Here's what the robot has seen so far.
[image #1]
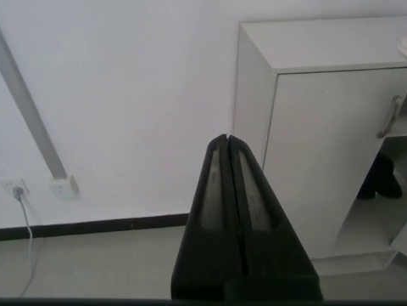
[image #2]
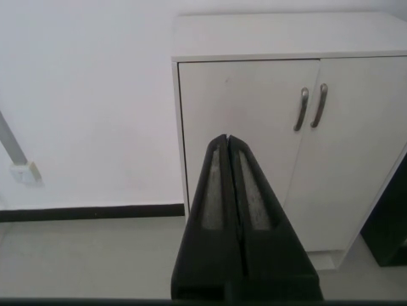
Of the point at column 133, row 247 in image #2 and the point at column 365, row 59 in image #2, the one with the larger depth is the point at column 133, row 247 in image #2.
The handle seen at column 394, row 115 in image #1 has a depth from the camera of 51 centimetres.
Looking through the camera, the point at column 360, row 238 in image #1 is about 93 centimetres away.
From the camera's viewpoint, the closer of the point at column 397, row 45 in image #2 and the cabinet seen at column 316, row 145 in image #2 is the point at column 397, row 45 in image #2.
